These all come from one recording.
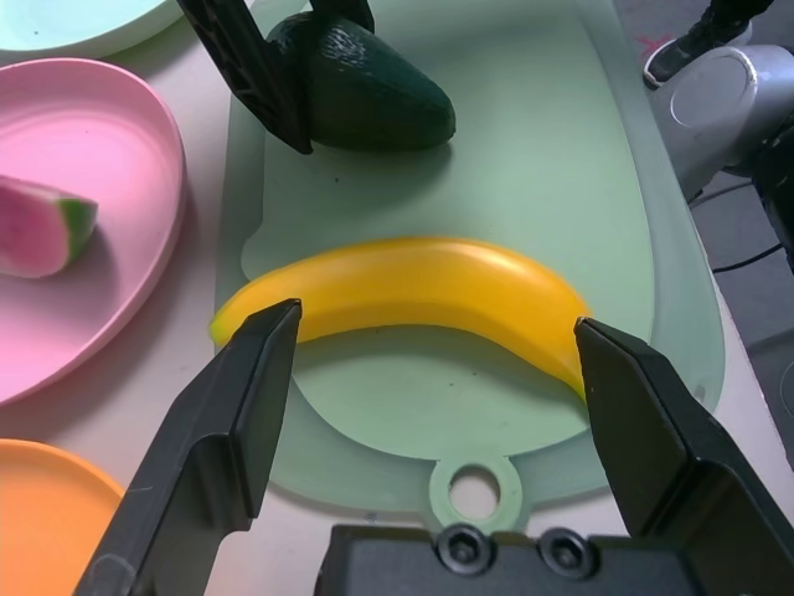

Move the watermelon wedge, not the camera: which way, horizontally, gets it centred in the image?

Right

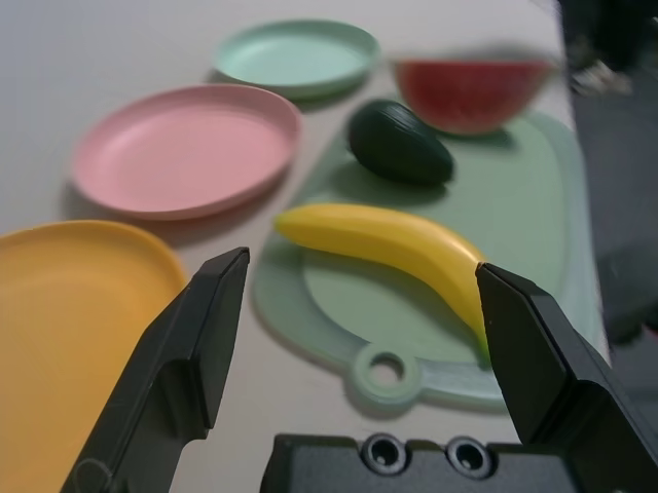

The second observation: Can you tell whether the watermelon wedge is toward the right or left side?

Right

